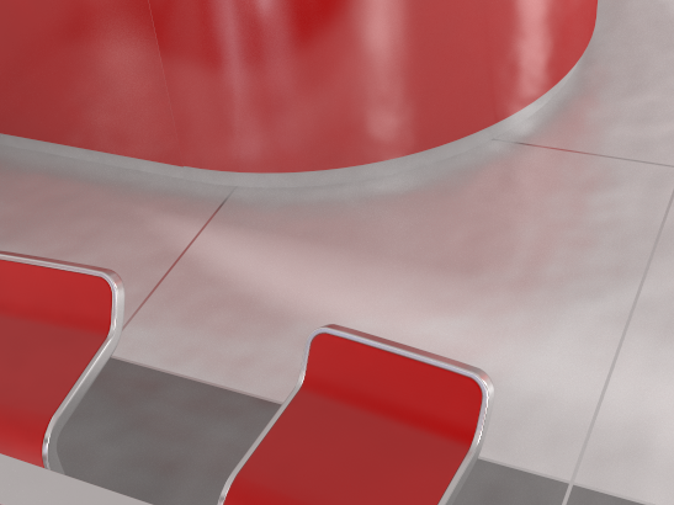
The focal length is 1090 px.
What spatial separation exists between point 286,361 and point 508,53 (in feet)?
4.67

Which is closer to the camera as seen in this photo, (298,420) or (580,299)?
(298,420)

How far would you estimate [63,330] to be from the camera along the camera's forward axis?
2.44 m

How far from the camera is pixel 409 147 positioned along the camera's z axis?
3.99m

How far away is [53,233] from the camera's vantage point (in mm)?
3981

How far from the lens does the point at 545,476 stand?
2951 millimetres

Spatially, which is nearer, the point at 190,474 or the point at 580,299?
the point at 190,474

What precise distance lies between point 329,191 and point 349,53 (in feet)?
1.83

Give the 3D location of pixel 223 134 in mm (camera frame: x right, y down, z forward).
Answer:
(-408, -421, 3925)

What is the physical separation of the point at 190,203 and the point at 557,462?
5.69 ft

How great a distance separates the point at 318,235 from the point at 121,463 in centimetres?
115

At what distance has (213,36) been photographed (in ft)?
12.1

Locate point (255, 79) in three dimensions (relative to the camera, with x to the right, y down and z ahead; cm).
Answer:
(-28, -59, 375)

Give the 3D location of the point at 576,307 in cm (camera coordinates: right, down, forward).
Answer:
(74, 17, 345)

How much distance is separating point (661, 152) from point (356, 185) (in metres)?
1.10

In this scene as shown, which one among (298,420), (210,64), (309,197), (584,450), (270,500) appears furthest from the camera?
(309,197)

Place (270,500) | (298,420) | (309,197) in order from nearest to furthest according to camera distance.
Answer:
(270,500)
(298,420)
(309,197)

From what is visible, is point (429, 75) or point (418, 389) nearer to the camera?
point (418, 389)

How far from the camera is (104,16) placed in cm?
378

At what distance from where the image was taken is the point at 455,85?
3.91m

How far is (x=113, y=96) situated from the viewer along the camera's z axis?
13.1 feet

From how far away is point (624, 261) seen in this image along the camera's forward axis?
3603 millimetres

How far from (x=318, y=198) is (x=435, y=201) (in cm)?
42
